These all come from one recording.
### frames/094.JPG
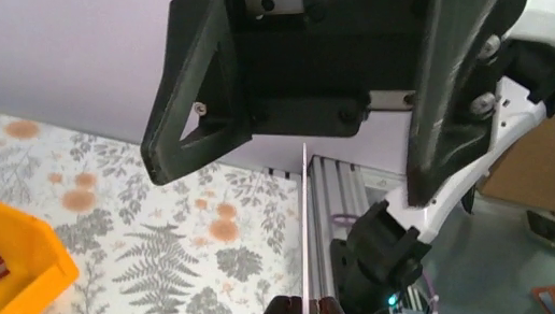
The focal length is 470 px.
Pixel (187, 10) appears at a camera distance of 176mm.
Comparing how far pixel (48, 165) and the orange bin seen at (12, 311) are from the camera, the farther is pixel (48, 165).
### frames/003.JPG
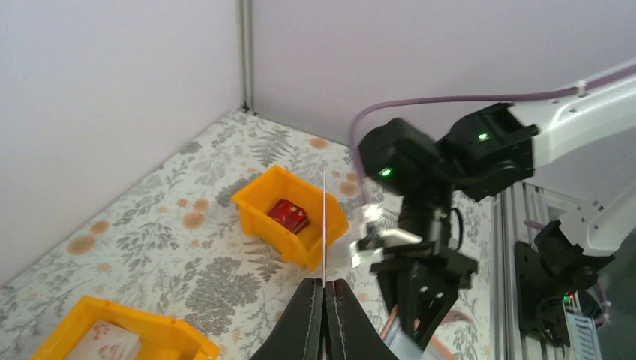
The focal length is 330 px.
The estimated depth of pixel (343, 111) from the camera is 866mm.
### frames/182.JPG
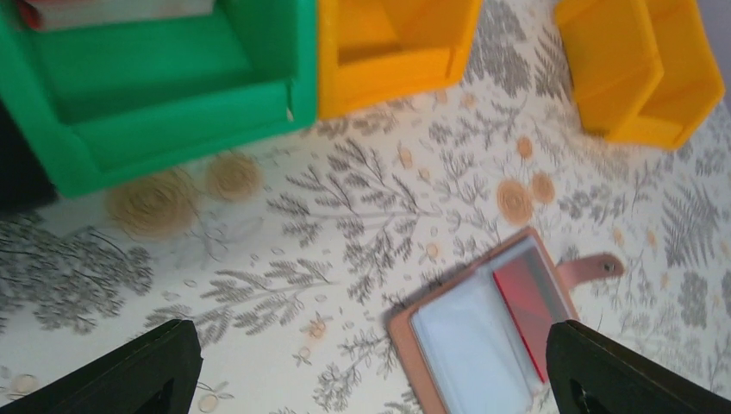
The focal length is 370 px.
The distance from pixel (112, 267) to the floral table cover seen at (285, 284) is 84mm.
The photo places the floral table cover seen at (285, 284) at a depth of 209mm.
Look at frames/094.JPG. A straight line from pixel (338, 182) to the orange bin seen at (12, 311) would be 525mm long.
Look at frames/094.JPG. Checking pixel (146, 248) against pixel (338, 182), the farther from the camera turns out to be pixel (338, 182).
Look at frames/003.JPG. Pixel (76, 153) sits 520mm from the camera.
